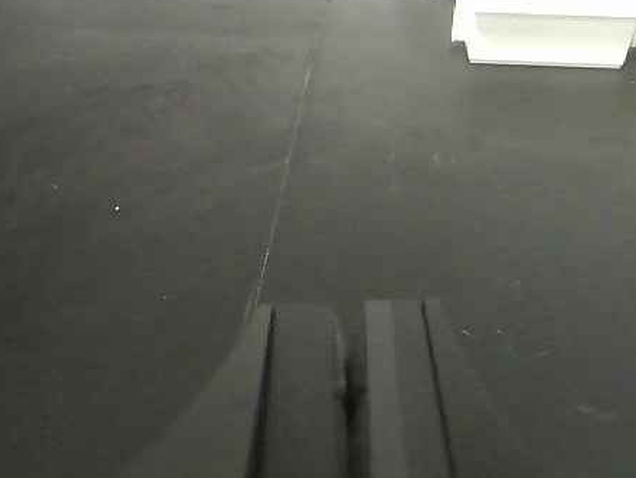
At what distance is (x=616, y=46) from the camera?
0.569 m

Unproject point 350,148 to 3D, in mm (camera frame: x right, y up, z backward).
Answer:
(22, 62, -476)

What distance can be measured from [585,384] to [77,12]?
58.4cm

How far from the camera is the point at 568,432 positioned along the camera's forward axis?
29.2 centimetres

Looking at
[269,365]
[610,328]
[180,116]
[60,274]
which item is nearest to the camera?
[269,365]

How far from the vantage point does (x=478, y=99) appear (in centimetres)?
53.6

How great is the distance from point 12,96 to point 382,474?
0.531 meters

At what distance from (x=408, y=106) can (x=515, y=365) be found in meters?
0.261

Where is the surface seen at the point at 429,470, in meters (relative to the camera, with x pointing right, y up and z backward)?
(0.012, -0.024, -0.077)

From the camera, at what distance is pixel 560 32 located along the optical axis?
0.563 meters

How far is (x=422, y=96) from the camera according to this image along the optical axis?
54.1cm

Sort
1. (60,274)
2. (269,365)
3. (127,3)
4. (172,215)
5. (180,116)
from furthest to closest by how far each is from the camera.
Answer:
(127,3) → (180,116) → (172,215) → (60,274) → (269,365)

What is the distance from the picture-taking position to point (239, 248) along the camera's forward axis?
0.388m

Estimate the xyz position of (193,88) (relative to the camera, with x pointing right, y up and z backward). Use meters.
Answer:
(-0.098, 0.119, -0.552)

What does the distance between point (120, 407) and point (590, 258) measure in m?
0.248

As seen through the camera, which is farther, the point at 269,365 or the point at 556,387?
the point at 556,387

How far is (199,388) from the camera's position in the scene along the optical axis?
1.019 feet

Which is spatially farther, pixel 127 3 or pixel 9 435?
pixel 127 3

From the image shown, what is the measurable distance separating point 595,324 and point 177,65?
1.302 ft

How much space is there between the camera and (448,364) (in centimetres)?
9.4

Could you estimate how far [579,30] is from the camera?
0.560 meters

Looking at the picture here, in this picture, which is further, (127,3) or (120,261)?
(127,3)

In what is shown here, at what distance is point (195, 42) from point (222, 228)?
0.288 meters
